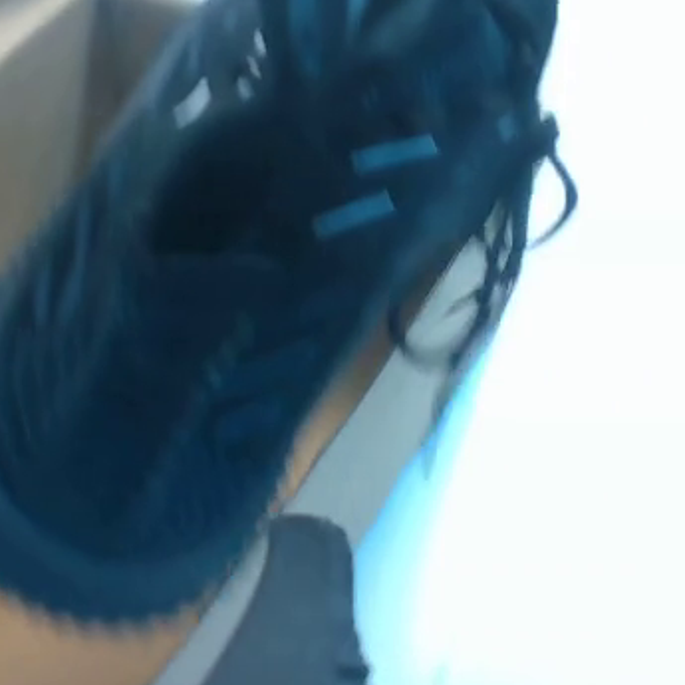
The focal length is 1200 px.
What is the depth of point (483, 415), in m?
0.52
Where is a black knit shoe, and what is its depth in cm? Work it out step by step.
Pixel: (108, 415)
Opposite edges: (27, 601), (455, 6)
Apparent size = √((455 − 27)² + (601 − 6)²) = 733 px
True size ≈ 15.8 cm
Depth = focal length × true size ÷ apparent size = 1200 × 15.8 ÷ 733 = 25.9 cm
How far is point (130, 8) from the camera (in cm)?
53.1
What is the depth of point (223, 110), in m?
0.26
